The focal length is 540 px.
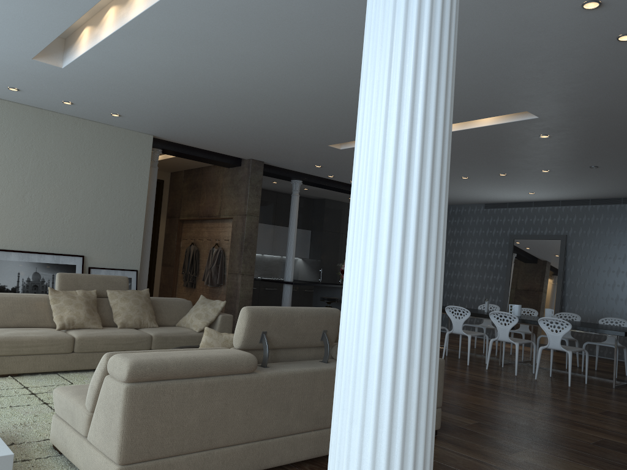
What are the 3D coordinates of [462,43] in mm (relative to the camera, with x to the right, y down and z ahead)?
(1135, -1457, 4133)

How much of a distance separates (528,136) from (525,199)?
5.03m

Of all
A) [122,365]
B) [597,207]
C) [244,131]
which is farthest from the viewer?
[597,207]

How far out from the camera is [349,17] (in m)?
3.86

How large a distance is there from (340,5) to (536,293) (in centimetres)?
894

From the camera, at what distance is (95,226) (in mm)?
7519

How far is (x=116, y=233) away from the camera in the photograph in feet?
25.3

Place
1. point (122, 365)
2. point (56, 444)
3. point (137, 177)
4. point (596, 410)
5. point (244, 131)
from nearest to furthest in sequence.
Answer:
point (122, 365) → point (56, 444) → point (596, 410) → point (244, 131) → point (137, 177)

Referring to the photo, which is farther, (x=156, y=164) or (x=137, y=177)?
(x=156, y=164)

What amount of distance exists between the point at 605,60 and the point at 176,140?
5.98 metres

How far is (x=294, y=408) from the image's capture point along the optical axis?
320cm

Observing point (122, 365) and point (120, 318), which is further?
point (120, 318)

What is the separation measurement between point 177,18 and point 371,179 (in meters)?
3.71

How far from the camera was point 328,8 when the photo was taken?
12.3 feet

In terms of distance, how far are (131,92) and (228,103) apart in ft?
3.50

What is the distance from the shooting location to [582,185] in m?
9.24

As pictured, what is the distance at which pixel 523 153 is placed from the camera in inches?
291

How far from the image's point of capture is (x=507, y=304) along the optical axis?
37.5 feet

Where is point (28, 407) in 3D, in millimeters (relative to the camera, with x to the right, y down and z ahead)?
(-2087, 1262, 3976)

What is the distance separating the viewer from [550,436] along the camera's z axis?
4.40 meters

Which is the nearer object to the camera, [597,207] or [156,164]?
[156,164]

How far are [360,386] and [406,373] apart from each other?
77 mm

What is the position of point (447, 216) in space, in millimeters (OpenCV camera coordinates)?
(3202, -445, 12938)
